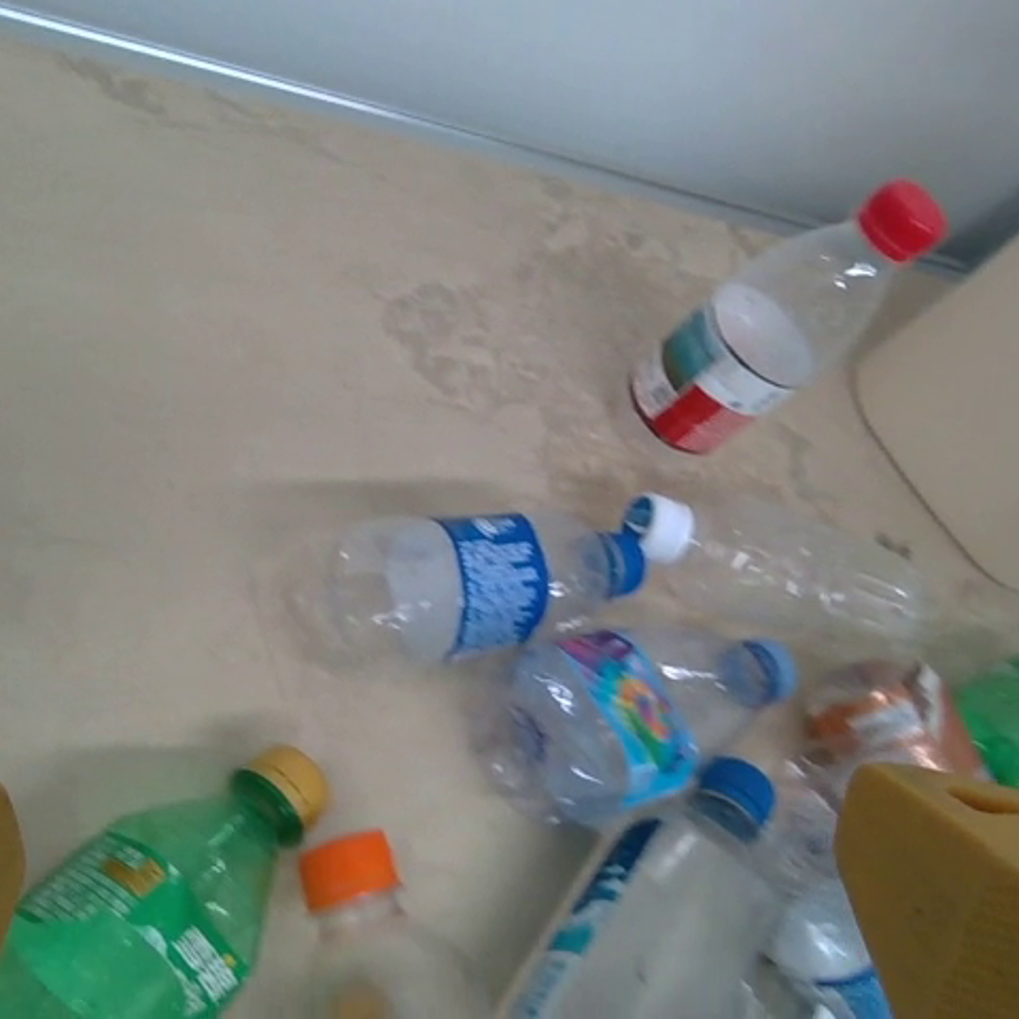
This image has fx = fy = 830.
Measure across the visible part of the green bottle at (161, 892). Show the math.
Actual size ≈ 5.7 cm
Opposite edges: (74, 854), (260, 937)
Size in the image = sqrt((260 - 74)^2 + (937 - 854)^2) = 204 px
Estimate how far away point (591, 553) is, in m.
0.35
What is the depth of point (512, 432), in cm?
42.7
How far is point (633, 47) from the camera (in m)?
0.59
